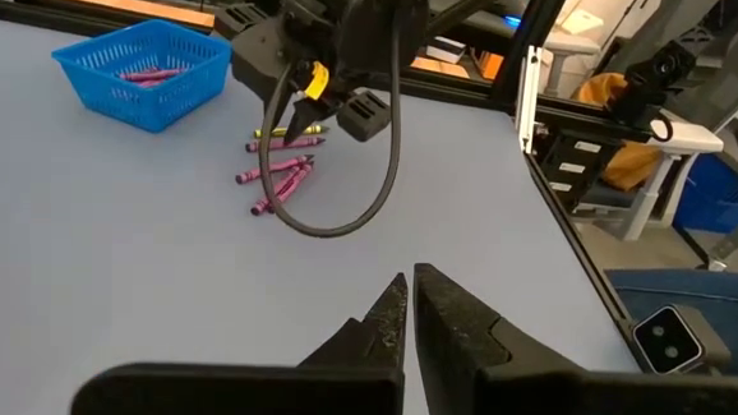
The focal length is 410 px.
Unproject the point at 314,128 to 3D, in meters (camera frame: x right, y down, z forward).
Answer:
(-0.064, -0.093, 0.488)

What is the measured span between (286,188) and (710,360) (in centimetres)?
36.2

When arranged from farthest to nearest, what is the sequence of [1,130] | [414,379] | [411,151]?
[411,151] → [1,130] → [414,379]

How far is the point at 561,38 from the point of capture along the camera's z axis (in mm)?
1383

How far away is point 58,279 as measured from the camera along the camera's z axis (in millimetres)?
278

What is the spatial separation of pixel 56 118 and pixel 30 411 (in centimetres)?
30.2

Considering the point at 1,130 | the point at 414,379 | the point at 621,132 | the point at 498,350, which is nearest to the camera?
the point at 498,350

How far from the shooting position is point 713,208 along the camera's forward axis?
1765mm

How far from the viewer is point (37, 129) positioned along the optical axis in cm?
38.4

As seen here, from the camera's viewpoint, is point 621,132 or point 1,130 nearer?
point 1,130

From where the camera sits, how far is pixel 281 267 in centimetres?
33.1

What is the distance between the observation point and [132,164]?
0.380m

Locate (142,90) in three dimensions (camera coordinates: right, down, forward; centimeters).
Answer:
(-20.9, -10.8, 37.5)

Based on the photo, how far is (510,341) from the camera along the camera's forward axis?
0.212 feet

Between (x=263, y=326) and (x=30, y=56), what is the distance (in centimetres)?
45.3

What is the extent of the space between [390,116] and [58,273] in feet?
0.913

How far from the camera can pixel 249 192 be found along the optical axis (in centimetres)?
38.8

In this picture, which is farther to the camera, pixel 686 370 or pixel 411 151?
pixel 411 151

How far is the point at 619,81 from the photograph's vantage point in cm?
124.2

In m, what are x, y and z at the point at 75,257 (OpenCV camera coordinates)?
(-0.214, 0.036, 0.294)

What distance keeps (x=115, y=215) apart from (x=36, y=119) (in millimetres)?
163

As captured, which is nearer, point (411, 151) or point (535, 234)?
point (535, 234)

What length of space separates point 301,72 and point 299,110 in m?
0.066
